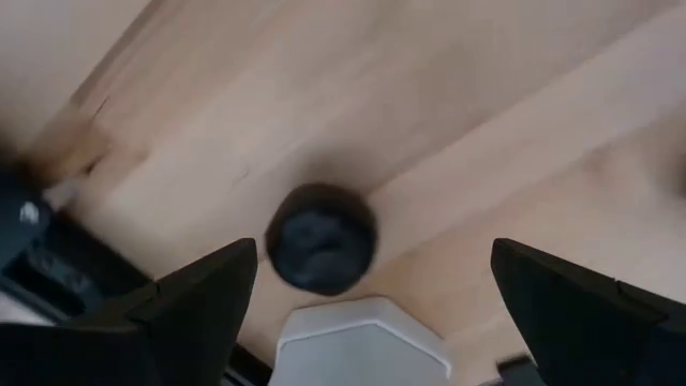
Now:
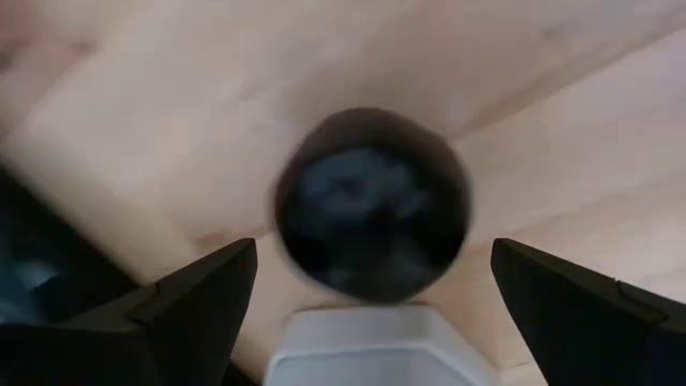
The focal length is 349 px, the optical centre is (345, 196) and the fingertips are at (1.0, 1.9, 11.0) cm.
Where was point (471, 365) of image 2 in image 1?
[414, 334]
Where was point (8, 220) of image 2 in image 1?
[93, 268]
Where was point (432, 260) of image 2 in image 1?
[363, 264]
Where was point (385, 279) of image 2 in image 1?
[338, 278]
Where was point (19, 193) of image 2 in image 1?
[98, 249]
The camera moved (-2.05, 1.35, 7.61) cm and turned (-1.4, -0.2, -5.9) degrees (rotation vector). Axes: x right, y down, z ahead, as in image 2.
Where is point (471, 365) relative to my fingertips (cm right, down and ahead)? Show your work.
In image 1: (414, 334)
Lens distortion: small
With the camera's turn undone = (414, 334) rotated by (1.4, 0.2, 5.9) degrees = (401, 331)
Disparity in x = 401 − 471 = -70 px
Pixels from centre = 401 − 345 = 56 px
Depth = (focal length × move right − pixels from centre × move ahead) / disparity = (349 × (-2.05) − 56 × 7.61) / (-70) = (-715.45 − 426.16) / (-70) = -1141.61 / (-70) = 16.3 cm
Right of the camera = (x − centre x) × depth / focal length = (471 − 345) × 16.3 / 349 = 5.9 cm
Down from the camera = (y − centre y) × depth / focal length = (365 − 196) × 16.3 / 349 = 7.9 cm
From the fingertips = (right, down, depth) − fingertips = (5.9, 7.9, 16.3) − (1.0, 1.9, 11.0) = (4.9, 6.0, 5.3) cm
Would the fingertips close on that exact spot? no
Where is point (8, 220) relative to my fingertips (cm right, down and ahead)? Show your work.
In image 1: (93, 268)
Lens distortion: small
With the camera's turn undone = (93, 268) rotated by (1.4, 0.2, 5.9) degrees = (90, 233)
Disparity in x = 90 − 8 = 82 px
Pixels from centre = 90 − 345 = -255 px
Depth = (focal length × move right − pixels from centre × move ahead) / disparity = (349 × (-2.05) − (-255) × 7.61) / 82 = (-715.45 − (-1940.55)) / 82 = 1225.1 / 82 = 14.9 cm
Right of the camera ≈ -14.6 cm
Down from the camera ≈ 1.0 cm
From the fingertips = (right, down, depth) − fingertips = (-14.6, 1.0, 14.9) − (1.0, 1.9, 11.0) = (-15.6, -0.9, 3.9) cm
Would the fingertips close on that exact spot? no
